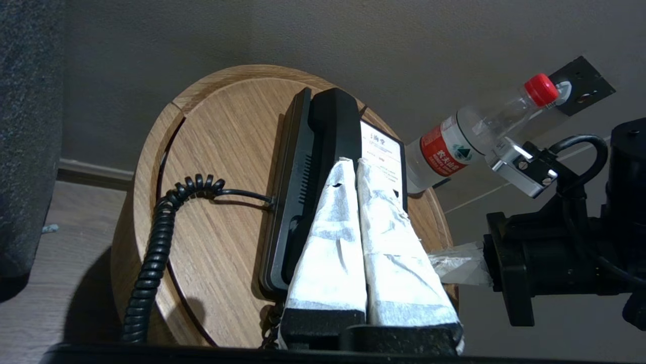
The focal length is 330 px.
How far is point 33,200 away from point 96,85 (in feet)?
0.641

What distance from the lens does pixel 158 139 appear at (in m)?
0.279

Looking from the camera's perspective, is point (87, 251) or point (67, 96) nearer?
point (67, 96)

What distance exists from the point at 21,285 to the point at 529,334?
1199mm

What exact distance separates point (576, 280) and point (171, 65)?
55.3 cm

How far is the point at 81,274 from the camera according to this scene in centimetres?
69.1

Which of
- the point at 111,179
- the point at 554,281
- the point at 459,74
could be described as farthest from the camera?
the point at 111,179

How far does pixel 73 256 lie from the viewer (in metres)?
0.692

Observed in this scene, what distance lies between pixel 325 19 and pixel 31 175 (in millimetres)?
421

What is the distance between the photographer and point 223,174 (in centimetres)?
30.8

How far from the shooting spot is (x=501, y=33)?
51.9 centimetres

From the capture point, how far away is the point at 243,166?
326 millimetres

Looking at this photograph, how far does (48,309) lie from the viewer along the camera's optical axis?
645 millimetres

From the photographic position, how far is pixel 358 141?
312mm

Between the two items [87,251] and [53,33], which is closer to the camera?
[53,33]

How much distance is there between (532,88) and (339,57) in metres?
0.284

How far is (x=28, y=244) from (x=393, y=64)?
0.619 meters

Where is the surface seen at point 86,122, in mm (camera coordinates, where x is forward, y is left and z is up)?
(586, 428, 118)

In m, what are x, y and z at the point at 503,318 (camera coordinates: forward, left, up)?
(0.976, -0.525, -0.385)

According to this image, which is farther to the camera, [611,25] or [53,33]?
[611,25]

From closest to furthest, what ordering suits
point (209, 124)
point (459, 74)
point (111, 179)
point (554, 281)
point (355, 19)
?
point (554, 281) → point (209, 124) → point (355, 19) → point (459, 74) → point (111, 179)

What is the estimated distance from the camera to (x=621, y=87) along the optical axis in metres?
0.677

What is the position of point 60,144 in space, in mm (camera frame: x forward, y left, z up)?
(592, 479, 79)
